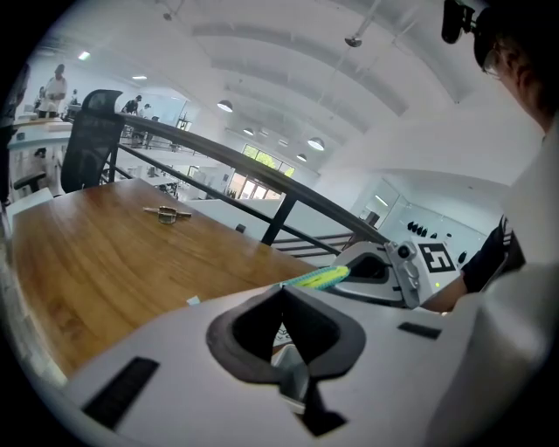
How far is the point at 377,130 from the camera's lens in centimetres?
263.5

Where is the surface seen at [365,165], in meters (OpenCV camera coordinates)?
(2.166, -1.388, 2.827)

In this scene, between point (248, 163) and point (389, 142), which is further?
point (389, 142)

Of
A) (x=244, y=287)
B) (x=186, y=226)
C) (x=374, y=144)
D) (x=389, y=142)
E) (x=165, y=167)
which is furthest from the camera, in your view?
(x=374, y=144)

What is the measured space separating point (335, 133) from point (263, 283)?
5237 millimetres

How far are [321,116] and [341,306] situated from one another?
16.297 feet

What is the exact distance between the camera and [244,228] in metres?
2.235

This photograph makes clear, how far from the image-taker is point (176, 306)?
0.618ft

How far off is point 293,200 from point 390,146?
3.061 meters

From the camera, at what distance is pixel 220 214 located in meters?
2.177

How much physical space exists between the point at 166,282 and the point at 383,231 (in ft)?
14.427

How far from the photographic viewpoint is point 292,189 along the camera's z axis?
0.575 meters

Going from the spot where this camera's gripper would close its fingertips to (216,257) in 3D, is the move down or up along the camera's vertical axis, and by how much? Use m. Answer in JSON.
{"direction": "down", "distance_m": 0.055}

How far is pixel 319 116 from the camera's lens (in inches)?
138.26

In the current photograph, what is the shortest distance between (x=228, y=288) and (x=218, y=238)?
0.197 m

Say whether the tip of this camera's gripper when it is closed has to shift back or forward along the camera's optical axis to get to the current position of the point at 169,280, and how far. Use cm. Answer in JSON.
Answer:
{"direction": "forward", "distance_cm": 11.0}

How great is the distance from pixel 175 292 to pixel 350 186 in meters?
4.006

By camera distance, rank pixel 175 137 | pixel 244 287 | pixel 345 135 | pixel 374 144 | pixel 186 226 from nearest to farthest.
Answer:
1. pixel 244 287
2. pixel 186 226
3. pixel 175 137
4. pixel 374 144
5. pixel 345 135

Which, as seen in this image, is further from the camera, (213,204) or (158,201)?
(213,204)

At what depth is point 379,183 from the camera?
278.0cm

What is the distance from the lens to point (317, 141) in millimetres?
3206

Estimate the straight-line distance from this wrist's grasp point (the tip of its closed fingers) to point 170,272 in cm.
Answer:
29.1

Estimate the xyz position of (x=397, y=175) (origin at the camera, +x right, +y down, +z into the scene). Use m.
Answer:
(2.313, -0.890, 1.981)

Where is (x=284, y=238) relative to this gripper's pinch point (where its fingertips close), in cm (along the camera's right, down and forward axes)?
(8.1, 27.6, 223.6)

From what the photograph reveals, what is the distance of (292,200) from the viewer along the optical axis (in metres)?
0.618

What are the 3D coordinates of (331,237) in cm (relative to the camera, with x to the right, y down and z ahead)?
(98.9, 33.2, 239.1)

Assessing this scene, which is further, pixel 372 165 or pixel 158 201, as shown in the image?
pixel 372 165
